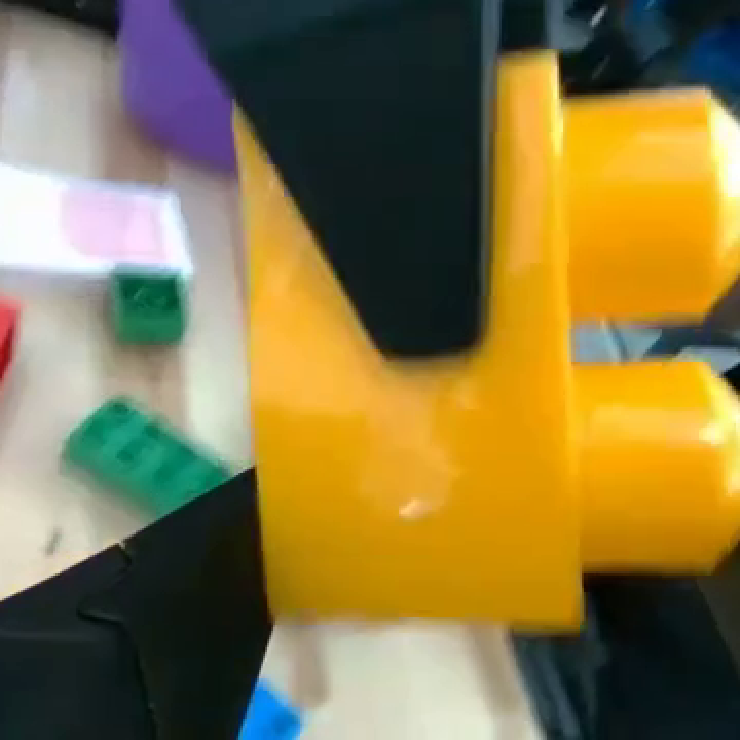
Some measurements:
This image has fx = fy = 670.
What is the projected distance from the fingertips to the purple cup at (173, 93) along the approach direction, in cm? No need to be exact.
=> 33 centimetres
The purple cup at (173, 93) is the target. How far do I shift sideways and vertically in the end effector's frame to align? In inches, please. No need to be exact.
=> 7 inches to the left, then 3 inches up
